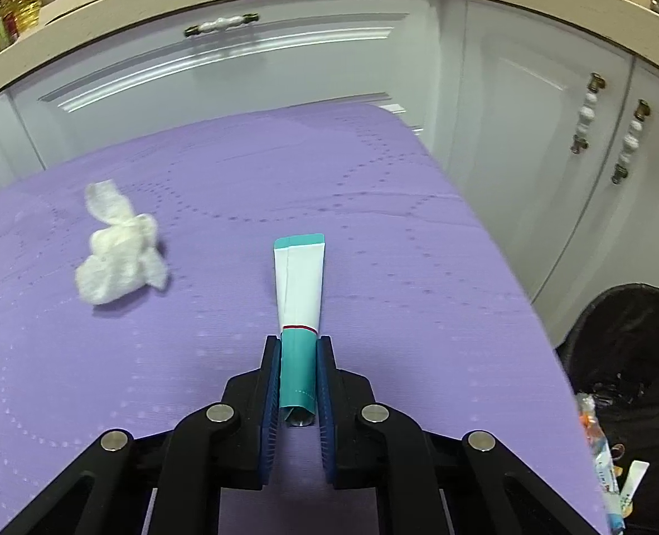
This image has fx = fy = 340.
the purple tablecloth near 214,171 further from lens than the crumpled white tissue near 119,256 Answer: Yes.
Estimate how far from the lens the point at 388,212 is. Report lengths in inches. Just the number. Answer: 7.7
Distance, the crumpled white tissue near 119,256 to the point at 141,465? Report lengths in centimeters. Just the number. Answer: 11.4
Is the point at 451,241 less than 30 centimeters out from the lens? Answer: Yes.
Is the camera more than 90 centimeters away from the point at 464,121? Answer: No.
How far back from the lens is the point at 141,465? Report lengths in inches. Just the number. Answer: 2.3
